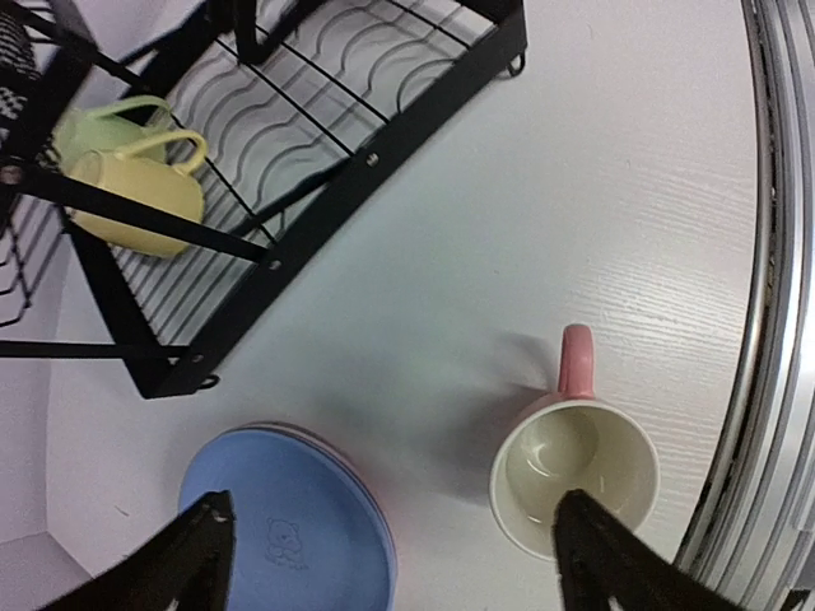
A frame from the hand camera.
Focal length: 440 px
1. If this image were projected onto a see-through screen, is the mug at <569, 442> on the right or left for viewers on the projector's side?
right
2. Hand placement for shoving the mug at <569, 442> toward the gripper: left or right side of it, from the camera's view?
right
